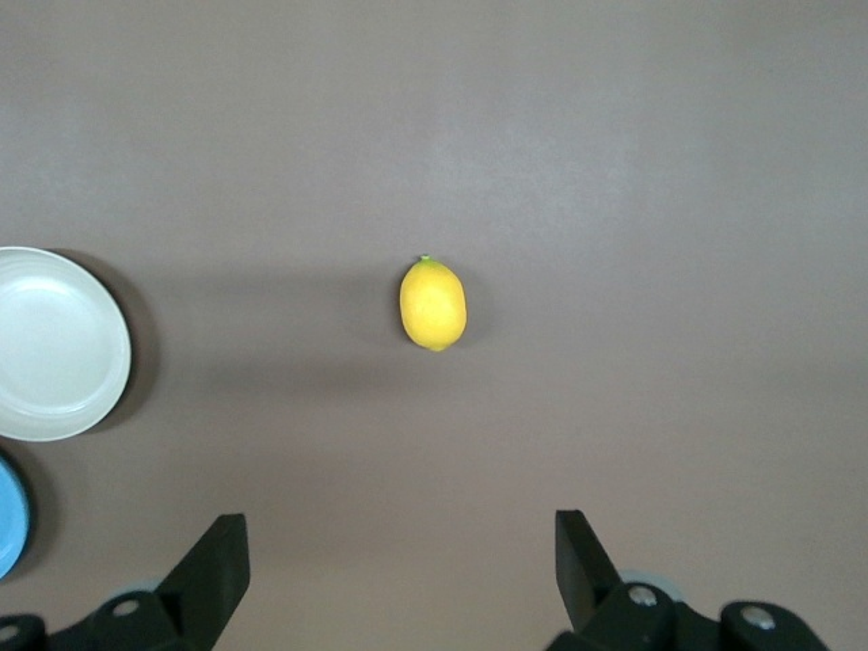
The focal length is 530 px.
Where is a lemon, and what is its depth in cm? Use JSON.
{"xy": [431, 292], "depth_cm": 49.3}
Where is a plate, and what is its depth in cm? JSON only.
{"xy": [64, 335], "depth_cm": 53.6}
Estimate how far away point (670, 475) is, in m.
0.59
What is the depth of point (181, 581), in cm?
11.4
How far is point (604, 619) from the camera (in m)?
0.10
